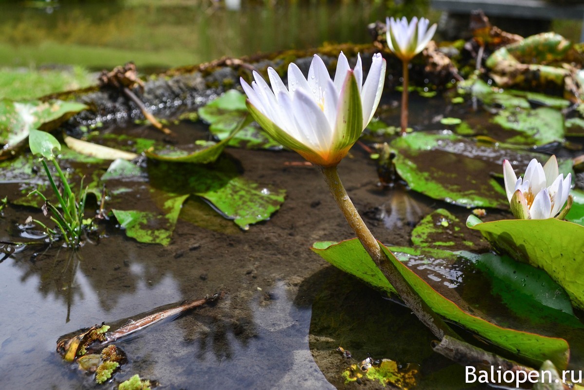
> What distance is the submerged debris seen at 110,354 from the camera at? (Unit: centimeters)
~45.2cm
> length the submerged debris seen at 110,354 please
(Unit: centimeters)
~12.7cm
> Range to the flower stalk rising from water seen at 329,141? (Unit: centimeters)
~39.3cm
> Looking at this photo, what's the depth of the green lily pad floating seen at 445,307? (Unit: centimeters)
~43.3cm
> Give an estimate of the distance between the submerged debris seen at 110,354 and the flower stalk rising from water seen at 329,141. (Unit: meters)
~0.231m
